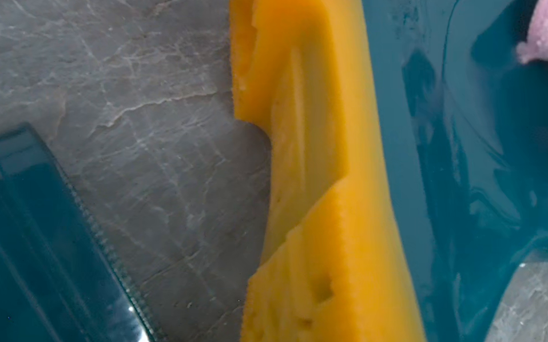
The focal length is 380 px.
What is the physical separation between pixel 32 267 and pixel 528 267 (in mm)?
181

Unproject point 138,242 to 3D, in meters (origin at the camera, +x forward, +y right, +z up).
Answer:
(0.140, -0.043, -0.023)

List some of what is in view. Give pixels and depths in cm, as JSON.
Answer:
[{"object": "orange sole", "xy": [326, 207], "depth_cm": 7.3}]

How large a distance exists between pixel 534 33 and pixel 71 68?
0.179 meters

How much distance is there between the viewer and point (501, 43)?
15.2 cm

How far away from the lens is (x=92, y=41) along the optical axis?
0.533ft

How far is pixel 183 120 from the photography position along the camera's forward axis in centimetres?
15.7

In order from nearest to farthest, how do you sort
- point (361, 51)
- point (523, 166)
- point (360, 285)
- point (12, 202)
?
point (360, 285)
point (361, 51)
point (12, 202)
point (523, 166)

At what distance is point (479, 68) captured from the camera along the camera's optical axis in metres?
0.146

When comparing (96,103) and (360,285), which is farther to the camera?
(96,103)

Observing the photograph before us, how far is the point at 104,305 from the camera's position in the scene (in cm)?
11.3

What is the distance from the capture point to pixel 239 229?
14.5 cm

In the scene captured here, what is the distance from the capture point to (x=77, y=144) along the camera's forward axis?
14.9cm

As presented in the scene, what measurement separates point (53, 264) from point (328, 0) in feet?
0.309

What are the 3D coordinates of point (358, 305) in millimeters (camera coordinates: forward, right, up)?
(62, 14, -21)

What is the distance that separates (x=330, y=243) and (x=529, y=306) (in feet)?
0.448

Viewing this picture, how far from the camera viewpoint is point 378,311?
0.202 feet

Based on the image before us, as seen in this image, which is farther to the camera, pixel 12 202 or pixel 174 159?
pixel 174 159
